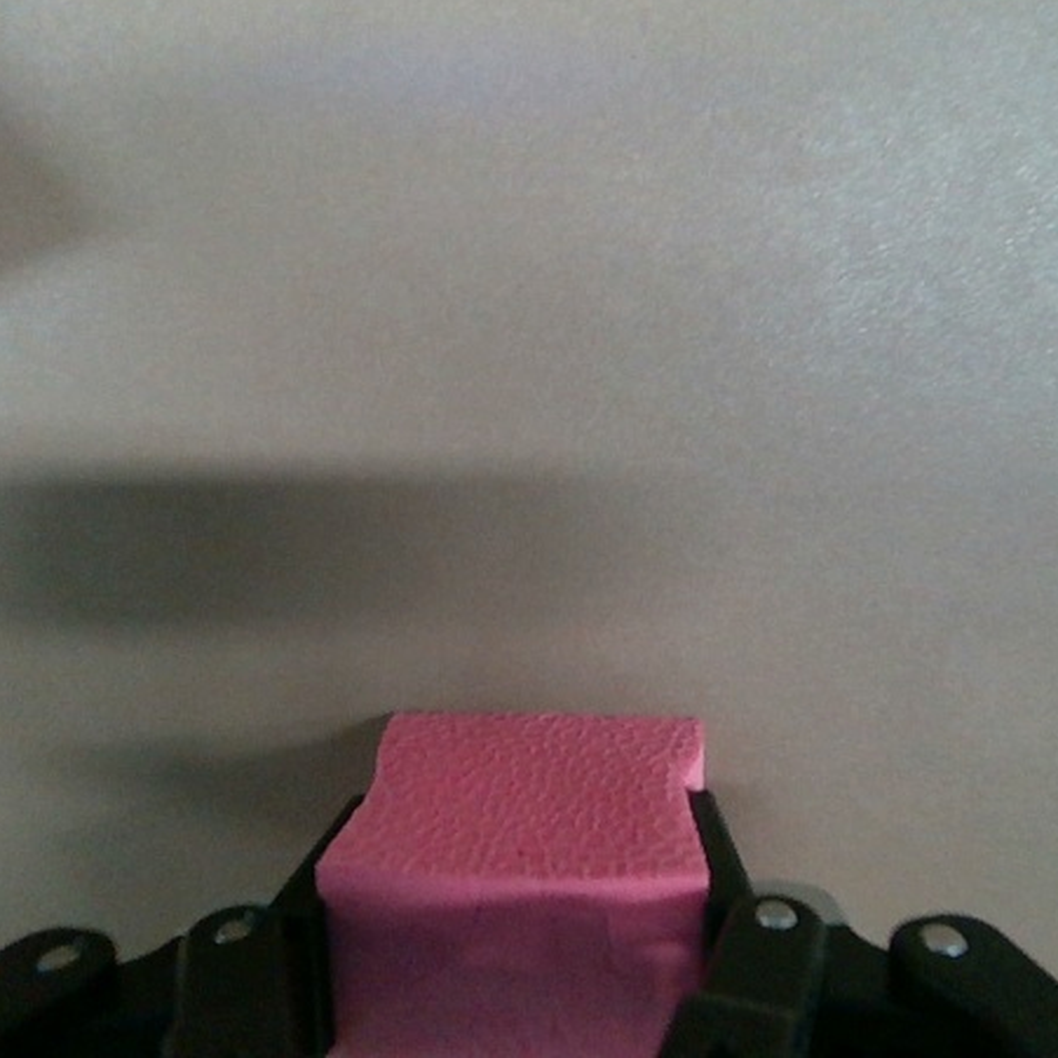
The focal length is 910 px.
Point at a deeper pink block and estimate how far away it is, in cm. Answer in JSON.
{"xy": [510, 883], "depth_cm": 11.9}
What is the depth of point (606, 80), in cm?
15.8
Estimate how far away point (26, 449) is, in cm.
17.1
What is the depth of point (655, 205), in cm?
16.0
